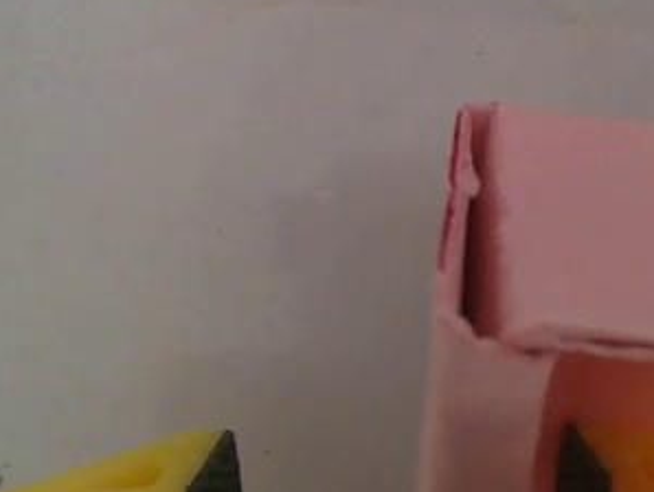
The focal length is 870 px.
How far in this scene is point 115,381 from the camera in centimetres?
12.2

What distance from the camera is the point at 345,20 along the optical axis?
0.393 feet

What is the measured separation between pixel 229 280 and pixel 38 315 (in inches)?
1.05

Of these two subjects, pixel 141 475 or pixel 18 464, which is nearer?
pixel 141 475

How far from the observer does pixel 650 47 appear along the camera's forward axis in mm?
117

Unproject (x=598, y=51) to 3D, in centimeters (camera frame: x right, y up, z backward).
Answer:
(3.8, 2.7, -11.8)

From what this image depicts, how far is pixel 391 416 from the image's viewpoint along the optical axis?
0.121 metres

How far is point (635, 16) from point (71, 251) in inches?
3.38

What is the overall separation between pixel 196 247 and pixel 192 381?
0.72 inches

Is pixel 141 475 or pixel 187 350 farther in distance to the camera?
pixel 187 350

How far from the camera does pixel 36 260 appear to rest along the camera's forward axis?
12.3 cm

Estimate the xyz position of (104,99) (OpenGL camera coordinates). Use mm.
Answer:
(-31, 21, -122)

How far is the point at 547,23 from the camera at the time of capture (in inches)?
4.65

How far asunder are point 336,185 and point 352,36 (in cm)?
2.1

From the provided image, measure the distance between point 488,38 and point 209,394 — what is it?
6.3 cm

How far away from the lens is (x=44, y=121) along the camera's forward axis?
0.401ft

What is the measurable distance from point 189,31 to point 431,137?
3.7 centimetres

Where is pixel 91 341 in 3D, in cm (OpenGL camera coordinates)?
(-3.2, -1.3, -12.3)

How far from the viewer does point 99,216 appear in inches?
4.81

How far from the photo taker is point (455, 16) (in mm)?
119

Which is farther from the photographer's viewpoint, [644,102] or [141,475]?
[644,102]
